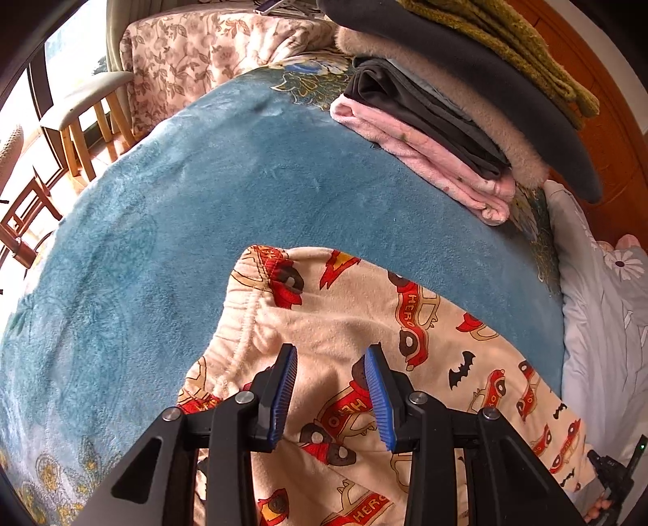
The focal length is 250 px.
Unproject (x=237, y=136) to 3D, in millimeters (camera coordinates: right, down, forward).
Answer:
(-99, -162, 226)

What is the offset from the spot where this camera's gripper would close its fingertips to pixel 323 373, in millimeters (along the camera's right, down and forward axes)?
(-2, 22, 18)

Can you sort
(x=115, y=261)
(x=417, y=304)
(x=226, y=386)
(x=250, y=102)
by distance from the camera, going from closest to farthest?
1. (x=226, y=386)
2. (x=115, y=261)
3. (x=417, y=304)
4. (x=250, y=102)

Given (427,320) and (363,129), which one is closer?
(427,320)

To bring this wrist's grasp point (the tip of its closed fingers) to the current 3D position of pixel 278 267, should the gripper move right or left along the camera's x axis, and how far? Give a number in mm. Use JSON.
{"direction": "left", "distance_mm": 33}

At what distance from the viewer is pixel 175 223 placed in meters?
0.172

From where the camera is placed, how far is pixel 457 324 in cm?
22.9

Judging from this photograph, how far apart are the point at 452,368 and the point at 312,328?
15.1cm

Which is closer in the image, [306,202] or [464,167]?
[306,202]

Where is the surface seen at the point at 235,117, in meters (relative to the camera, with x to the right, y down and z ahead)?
(-0.111, -0.200, 0.236)

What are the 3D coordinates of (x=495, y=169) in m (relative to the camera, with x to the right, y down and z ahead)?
(0.231, -0.156, 0.258)

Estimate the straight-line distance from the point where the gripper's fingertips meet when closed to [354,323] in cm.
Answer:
4.4

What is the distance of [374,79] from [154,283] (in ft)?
1.058

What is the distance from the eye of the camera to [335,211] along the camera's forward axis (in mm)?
231

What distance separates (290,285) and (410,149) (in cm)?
25.8

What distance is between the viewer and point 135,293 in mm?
143

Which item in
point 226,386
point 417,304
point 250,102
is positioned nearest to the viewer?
point 226,386

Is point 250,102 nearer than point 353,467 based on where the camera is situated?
No

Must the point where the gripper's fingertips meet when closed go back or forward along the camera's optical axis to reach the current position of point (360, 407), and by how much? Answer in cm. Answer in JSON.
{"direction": "forward", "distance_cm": 2.2}

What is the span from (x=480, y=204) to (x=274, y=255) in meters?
0.315

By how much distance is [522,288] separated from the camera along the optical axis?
1.022ft

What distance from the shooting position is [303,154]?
0.244 meters

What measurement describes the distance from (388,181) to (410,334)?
0.182m

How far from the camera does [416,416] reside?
68 millimetres

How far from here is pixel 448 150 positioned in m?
0.268

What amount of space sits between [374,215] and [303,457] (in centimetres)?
22.4

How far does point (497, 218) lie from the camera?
310 millimetres
